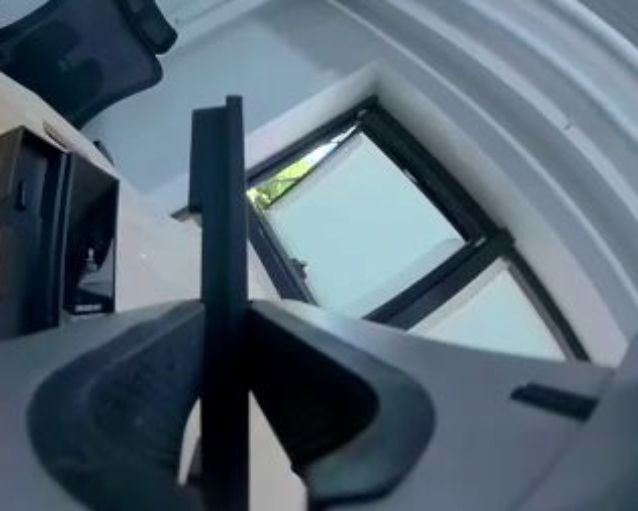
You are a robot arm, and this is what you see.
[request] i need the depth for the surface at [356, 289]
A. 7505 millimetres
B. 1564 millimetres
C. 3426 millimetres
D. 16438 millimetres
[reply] B.
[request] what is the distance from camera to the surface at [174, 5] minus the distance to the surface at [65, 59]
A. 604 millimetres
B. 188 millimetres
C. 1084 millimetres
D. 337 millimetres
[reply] A.
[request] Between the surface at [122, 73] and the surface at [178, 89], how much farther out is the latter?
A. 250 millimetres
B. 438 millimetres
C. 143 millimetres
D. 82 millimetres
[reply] B.
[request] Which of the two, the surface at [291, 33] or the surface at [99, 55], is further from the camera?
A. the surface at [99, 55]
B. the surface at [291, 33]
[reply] B.
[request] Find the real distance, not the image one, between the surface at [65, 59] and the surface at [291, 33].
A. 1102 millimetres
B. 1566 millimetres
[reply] A.
